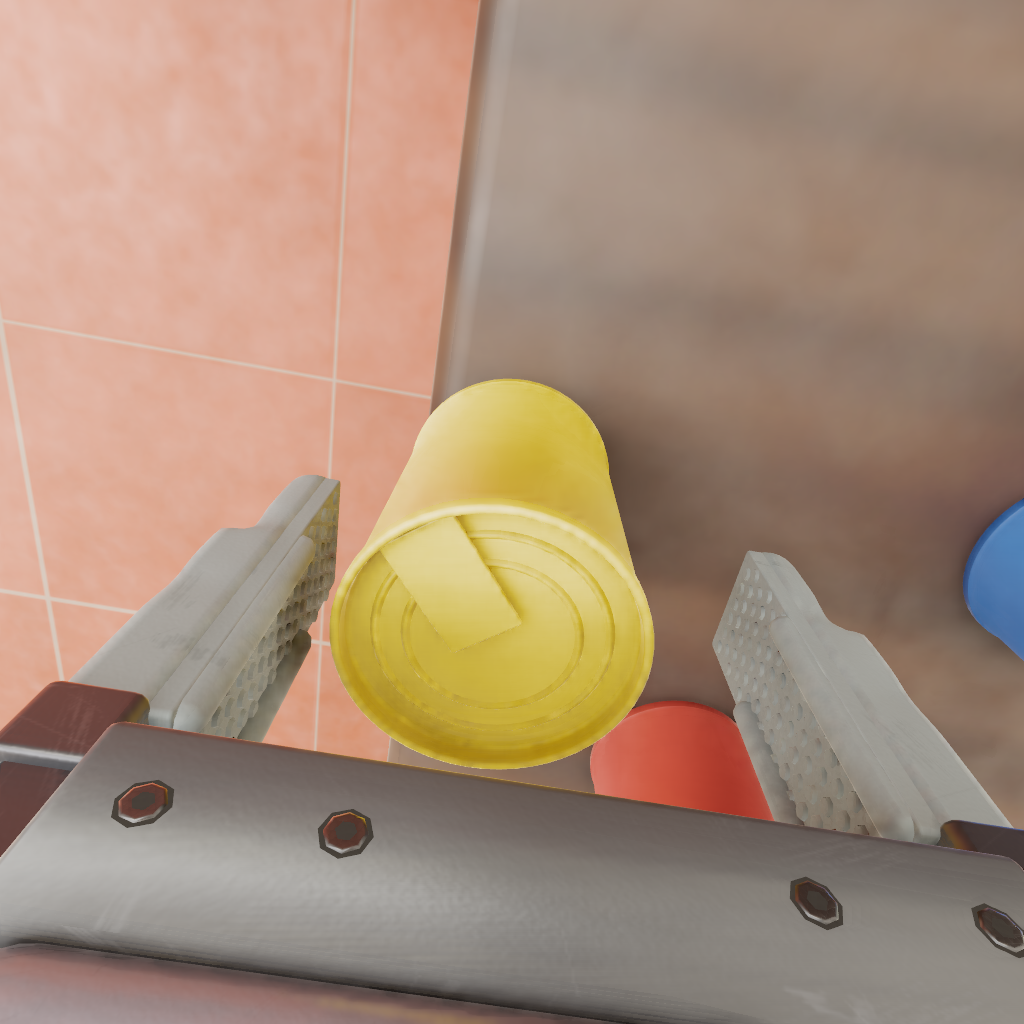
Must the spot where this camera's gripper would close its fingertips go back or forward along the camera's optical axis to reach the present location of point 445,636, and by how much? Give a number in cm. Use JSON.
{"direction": "back", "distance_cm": 4.3}

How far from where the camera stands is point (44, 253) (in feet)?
2.963

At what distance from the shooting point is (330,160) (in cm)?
83.9

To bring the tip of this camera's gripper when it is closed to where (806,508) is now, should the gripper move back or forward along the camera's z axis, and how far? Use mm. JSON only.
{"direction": "forward", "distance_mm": 29}

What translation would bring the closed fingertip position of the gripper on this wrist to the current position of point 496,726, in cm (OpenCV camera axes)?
(-0.9, 2.8, -3.2)

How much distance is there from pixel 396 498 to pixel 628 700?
5.6cm

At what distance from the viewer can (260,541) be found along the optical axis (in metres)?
0.114

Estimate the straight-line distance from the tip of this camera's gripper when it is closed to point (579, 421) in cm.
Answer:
3.8

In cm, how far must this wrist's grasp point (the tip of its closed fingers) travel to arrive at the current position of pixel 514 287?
6.9

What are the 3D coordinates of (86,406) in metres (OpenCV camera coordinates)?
(-0.669, -0.166, 1.000)

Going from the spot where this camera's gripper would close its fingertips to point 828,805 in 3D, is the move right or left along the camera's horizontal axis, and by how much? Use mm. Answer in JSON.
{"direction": "right", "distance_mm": 44}

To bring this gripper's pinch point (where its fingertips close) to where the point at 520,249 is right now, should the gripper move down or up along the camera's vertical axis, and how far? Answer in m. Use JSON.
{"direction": "up", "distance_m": 0.077}

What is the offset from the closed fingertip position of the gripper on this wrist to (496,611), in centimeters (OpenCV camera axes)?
(-0.8, 0.4, -4.6)

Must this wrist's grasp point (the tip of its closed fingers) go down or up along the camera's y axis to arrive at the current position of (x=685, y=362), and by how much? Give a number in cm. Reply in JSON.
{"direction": "up", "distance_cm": 5.2}

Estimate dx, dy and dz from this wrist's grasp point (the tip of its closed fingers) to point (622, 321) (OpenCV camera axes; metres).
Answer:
(0.022, -0.061, 0.008)

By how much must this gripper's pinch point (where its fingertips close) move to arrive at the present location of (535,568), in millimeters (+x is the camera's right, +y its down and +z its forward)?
(-2, -4, -47)

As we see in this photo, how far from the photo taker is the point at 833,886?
60 millimetres

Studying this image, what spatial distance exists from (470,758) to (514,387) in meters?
0.090

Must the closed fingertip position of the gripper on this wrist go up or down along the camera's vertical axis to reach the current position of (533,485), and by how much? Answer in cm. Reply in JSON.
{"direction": "up", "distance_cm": 1.7}

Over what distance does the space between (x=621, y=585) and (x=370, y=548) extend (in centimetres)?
4.2
